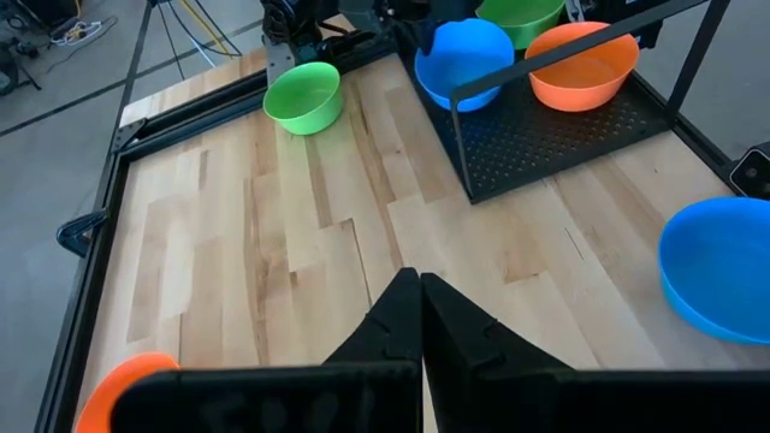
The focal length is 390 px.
The lateral shift required before the jaws line up with the blue bowl at (715, 238) is 27.4 cm right.
For the fingers to line up with the black bar at (710, 24), the hand should shift 25.6 cm right.
Right now, the orange bowl at (570, 89) is 40.8 cm from the gripper tips.
